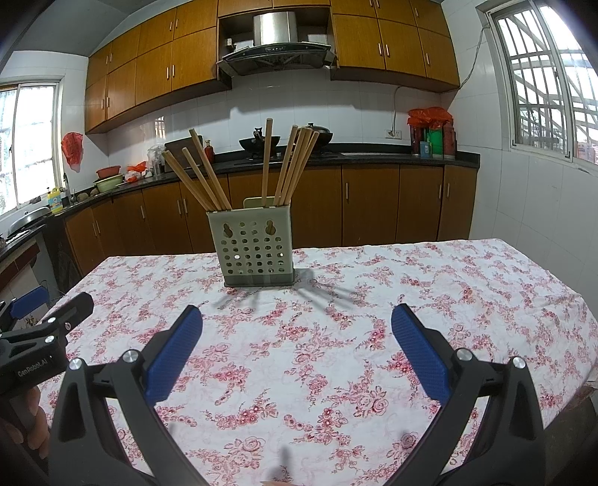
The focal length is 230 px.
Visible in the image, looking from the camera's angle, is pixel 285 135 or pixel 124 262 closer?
pixel 124 262

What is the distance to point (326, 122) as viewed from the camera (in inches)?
71.99

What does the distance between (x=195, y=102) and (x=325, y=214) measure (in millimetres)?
1651

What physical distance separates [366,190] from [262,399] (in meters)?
1.502

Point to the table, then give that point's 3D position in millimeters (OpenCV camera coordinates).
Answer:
(486, 284), at (374, 80, 335)

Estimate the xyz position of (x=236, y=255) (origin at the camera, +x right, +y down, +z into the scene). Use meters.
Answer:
(-0.103, 0.019, 0.382)

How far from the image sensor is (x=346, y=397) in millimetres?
198

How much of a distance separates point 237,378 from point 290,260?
21.5 centimetres

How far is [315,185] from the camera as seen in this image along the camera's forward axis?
1502mm

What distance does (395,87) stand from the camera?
1.659m

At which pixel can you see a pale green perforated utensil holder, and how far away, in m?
(255,248), 0.377 m

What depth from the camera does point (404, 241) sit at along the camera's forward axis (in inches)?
65.12

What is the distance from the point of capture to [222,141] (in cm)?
189.5

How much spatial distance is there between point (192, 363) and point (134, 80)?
2.338m

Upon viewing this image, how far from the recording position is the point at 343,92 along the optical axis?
5.625ft

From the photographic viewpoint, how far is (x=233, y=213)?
0.344 meters

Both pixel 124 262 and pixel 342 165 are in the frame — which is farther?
pixel 342 165

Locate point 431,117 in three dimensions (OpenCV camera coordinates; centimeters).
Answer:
(119.1, -111.7, 155.3)

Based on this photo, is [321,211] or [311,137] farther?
[321,211]
